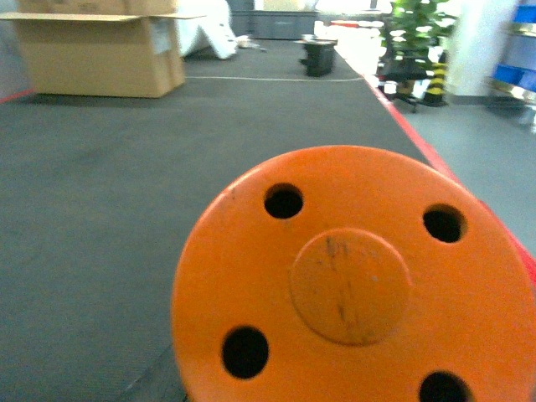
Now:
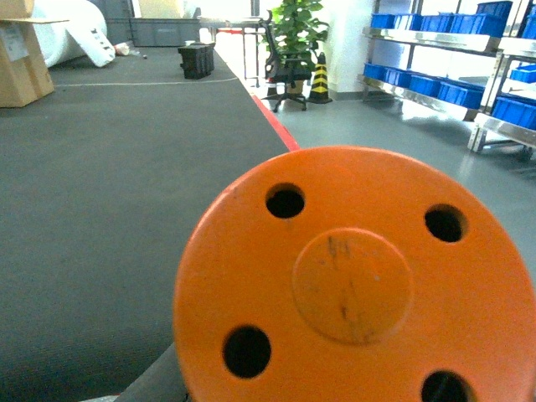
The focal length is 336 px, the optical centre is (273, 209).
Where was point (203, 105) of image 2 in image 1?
[328, 108]
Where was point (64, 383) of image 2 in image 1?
out of view
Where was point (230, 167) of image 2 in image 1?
hidden
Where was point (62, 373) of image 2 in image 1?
out of view
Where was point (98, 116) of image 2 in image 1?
[224, 113]
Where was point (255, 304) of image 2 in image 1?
moved
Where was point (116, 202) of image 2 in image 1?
hidden
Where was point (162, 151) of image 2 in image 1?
hidden
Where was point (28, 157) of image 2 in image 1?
[164, 152]
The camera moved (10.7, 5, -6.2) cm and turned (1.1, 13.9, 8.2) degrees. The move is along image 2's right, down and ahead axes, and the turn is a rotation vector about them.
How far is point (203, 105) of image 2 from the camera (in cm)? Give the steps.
In image 1: (328, 108)
Lens distortion: small
Without the rotation = (328, 108) rotated by (-1.1, -13.9, -8.2) degrees = (232, 115)
Shift in x = 232 − 203 = 29 px
Pixels from centre = 232 − 273 = -41 px
Depth = (focal length × move right − pixels from centre × move ahead) / shift = (336 × 10.7 − (-41) × (-6.2)) / 29 = (3595.2 − 254.2) / 29 = 3341 / 29 = 115.2 cm
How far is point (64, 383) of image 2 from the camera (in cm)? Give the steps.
In image 1: out of view, so can't triangulate
Depth ≈ 32.7 cm
